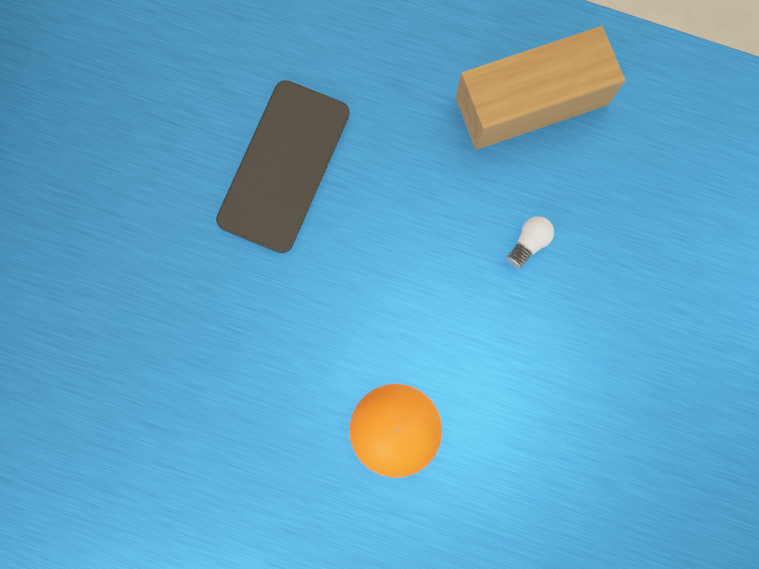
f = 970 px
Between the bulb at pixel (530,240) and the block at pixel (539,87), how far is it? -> The segment joining the block at pixel (539,87) and the bulb at pixel (530,240) has a length of 127 mm.
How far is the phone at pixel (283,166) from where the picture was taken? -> The phone at pixel (283,166) lies at roughly 840 mm from the camera.
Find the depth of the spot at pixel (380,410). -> The distance between the camera and the spot at pixel (380,410) comes out to 749 mm.
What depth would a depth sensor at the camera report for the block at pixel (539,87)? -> The estimated depth of the block at pixel (539,87) from the camera is 804 mm.
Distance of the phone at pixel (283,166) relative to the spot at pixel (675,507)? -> The distance separating the spot at pixel (675,507) and the phone at pixel (283,166) is roughly 439 mm.
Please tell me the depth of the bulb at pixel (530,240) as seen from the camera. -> From the lens, the bulb at pixel (530,240) is about 816 mm away.
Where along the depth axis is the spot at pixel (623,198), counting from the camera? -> The depth of the spot at pixel (623,198) is 848 mm.
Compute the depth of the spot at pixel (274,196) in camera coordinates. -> The range from the camera to the spot at pixel (274,196) is 836 mm.
